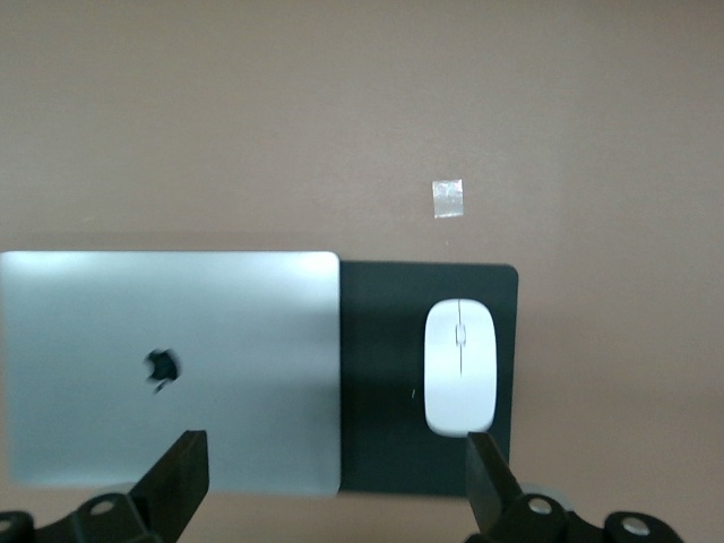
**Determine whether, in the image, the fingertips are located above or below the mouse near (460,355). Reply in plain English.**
In the image, the fingertips are below the mouse near (460,355).

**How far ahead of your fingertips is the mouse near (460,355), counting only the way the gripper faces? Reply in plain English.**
The mouse near (460,355) lies ahead of the gripper tips, along the gripper axis, by 7.9 inches.

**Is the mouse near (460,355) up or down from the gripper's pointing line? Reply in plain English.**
For pointing at the mouse near (460,355), the required vertical shift in the gripper's frame is down.

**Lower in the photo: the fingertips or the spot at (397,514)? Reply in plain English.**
In the photo, the spot at (397,514) appears lower than the fingertips.

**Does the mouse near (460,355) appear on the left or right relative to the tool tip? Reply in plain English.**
To center on the mouse near (460,355), the arm must translate right.

